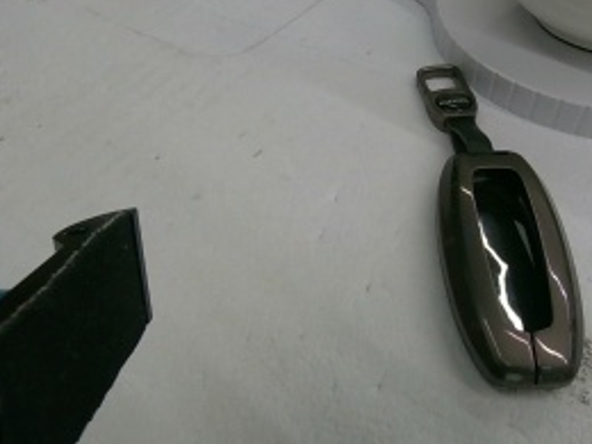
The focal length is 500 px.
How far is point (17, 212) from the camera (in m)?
0.20
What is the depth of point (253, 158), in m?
0.21
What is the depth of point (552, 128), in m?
0.21
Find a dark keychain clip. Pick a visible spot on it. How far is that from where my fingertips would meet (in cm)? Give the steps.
Where the fingertips would meet: pixel (366, 235), depth: about 11.2 cm
Dark keychain clip: pixel (506, 260), depth: about 15.8 cm
Forward = object depth - fingertip depth = 15.8 - 11.2 = 4.6 cm
Right of the fingertips: about 4.9 cm
Down from the fingertips: about 1.1 cm
Distance = sqrt(forward^2 + right^2 + down^2) = sqrt(4.6^2 + 4.9^2 + 1.1^2) = 6.8 cm
